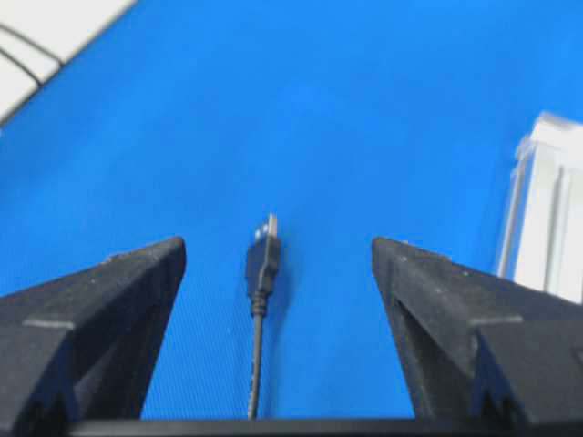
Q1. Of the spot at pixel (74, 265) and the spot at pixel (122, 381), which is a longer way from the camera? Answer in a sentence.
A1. Of the spot at pixel (74, 265) and the spot at pixel (122, 381), the camera is farther from the spot at pixel (74, 265).

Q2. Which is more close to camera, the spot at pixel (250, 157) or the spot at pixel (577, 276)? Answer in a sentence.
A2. Out of the spot at pixel (250, 157) and the spot at pixel (577, 276), closest to the camera is the spot at pixel (577, 276).

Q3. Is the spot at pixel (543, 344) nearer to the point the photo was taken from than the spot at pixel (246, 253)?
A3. yes

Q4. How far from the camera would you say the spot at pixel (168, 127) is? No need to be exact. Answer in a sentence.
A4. The spot at pixel (168, 127) appears at a camera distance of 29 centimeters.

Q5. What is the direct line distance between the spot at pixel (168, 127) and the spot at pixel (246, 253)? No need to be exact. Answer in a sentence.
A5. The spot at pixel (168, 127) and the spot at pixel (246, 253) sit about 8 centimeters from each other.

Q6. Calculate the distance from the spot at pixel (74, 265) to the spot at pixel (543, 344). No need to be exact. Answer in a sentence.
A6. From the spot at pixel (74, 265) to the spot at pixel (543, 344) it is 20 centimeters.

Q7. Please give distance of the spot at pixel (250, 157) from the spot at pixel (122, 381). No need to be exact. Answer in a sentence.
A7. The actual distance between the spot at pixel (250, 157) and the spot at pixel (122, 381) is close to 19 centimeters.

